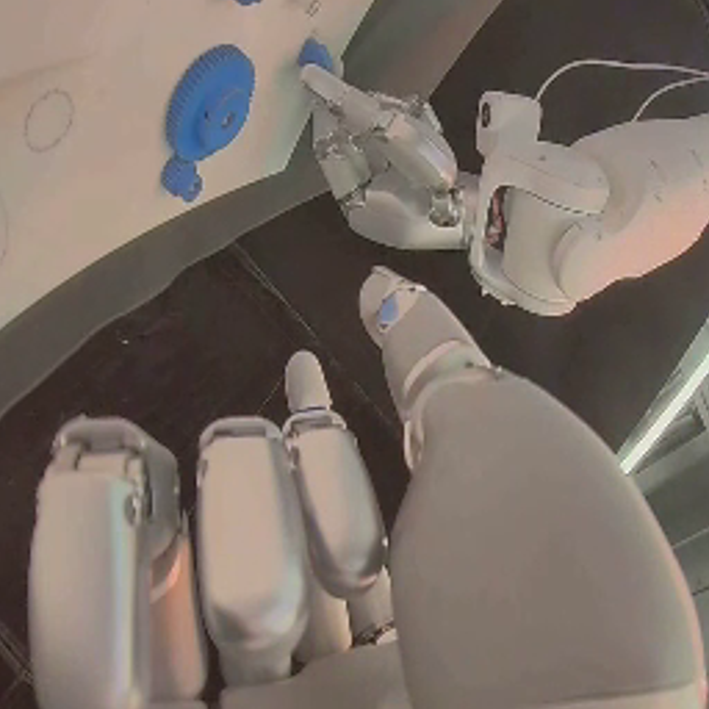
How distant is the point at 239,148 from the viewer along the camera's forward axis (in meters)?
0.290

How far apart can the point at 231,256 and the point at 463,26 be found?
0.566 metres

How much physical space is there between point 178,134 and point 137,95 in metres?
0.034

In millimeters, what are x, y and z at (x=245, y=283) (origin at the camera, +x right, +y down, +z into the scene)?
(-238, -125, 803)

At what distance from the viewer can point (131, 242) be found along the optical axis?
243mm

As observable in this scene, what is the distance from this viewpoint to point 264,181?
1.232 feet

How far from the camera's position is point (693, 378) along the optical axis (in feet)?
6.026

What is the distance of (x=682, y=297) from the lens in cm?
95.9

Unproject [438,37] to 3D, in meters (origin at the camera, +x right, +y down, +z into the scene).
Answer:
(0.105, -0.367, 0.463)

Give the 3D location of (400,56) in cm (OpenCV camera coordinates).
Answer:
(4.6, -29.8, 41.7)

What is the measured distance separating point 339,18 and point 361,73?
0.117 metres

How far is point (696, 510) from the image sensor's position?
190.7 cm

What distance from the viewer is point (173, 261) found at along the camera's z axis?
316 millimetres

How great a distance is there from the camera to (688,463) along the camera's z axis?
2.084 meters

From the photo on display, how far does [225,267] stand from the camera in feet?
2.558

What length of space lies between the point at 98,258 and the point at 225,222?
15.8 centimetres

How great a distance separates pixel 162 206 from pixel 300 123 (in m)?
0.162
